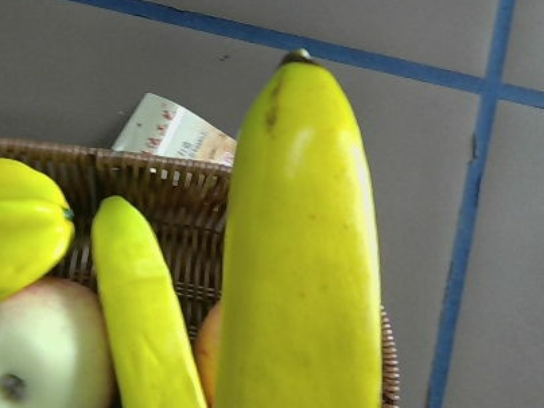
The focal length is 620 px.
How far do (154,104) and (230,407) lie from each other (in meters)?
0.255

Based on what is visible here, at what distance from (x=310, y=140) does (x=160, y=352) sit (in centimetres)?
17.0

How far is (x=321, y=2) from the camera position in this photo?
1.199 ft

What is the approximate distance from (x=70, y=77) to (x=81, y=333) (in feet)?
0.495

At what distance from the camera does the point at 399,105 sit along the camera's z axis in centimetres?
37.0

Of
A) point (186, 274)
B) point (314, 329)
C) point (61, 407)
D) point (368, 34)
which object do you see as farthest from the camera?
point (368, 34)

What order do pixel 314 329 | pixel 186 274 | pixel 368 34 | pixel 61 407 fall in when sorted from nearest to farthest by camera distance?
pixel 314 329 < pixel 61 407 < pixel 186 274 < pixel 368 34

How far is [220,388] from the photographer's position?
12.3 centimetres

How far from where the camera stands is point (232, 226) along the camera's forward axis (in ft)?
0.415

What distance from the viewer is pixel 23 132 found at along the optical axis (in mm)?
343

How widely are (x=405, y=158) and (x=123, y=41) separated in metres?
0.178

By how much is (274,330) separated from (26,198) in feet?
0.639

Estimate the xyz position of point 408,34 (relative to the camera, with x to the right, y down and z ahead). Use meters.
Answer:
(0.081, -0.101, 0.372)

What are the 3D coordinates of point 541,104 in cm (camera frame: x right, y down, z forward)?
(16.1, -6.0, 38.2)

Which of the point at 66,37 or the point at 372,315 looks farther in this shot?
the point at 66,37

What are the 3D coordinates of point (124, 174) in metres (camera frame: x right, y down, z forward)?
(-0.074, -0.015, 0.309)

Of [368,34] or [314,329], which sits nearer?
[314,329]

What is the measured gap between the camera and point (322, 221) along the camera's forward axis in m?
0.118

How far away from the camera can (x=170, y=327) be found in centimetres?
27.1

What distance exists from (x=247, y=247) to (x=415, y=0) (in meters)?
0.296

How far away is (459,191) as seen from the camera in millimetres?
375

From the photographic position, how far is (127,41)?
35.1cm

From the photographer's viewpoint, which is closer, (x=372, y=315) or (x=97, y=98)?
(x=372, y=315)
